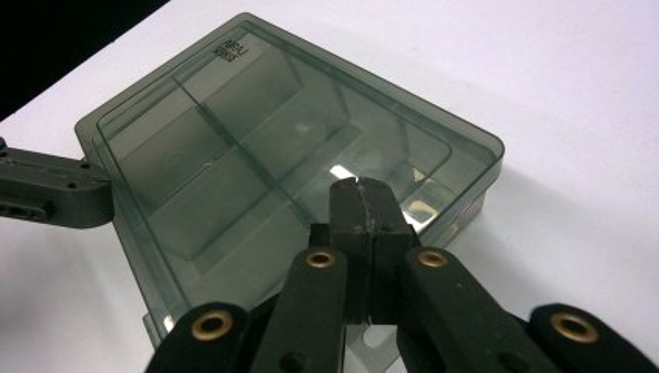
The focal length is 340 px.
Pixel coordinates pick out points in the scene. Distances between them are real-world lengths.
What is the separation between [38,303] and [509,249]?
0.26 metres

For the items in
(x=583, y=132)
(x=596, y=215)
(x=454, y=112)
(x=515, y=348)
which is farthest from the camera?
(x=454, y=112)

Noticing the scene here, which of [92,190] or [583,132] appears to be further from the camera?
[583,132]

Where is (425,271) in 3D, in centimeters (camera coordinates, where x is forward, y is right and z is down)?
(6.8, 1.9, 1.7)

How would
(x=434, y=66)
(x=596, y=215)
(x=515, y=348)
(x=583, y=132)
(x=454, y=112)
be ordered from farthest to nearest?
(x=434, y=66)
(x=454, y=112)
(x=583, y=132)
(x=596, y=215)
(x=515, y=348)

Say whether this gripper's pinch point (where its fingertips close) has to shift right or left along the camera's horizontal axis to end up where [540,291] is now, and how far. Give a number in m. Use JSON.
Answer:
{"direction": "right", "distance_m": 0.074}

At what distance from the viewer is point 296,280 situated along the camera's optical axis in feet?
0.21

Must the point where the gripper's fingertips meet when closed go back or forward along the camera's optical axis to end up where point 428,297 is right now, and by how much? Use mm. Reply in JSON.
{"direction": "back", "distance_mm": 52}

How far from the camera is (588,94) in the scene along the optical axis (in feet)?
0.57

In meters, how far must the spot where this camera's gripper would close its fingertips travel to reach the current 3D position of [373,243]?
0.04

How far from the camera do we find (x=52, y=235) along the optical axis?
232mm

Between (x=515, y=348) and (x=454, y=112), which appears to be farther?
(x=454, y=112)

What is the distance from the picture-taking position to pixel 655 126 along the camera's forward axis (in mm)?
154

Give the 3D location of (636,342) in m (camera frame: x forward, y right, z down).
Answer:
(0.116, 0.105, 0.054)

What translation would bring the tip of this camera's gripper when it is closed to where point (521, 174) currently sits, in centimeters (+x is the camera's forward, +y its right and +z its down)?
(4.7, 8.3, -1.2)

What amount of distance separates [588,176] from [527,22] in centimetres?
11.8

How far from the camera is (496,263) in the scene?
0.14 meters

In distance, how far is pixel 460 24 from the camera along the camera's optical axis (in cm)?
23.0

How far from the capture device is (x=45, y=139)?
0.31 metres

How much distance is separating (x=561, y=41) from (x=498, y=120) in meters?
0.07

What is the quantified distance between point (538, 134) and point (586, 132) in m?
0.02

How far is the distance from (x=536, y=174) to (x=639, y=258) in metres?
0.05

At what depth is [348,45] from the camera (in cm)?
25.3

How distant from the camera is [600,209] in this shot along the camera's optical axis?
142 millimetres

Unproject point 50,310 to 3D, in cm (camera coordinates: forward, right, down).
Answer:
(19.8, -16.4, 7.3)

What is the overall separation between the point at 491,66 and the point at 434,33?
52 mm
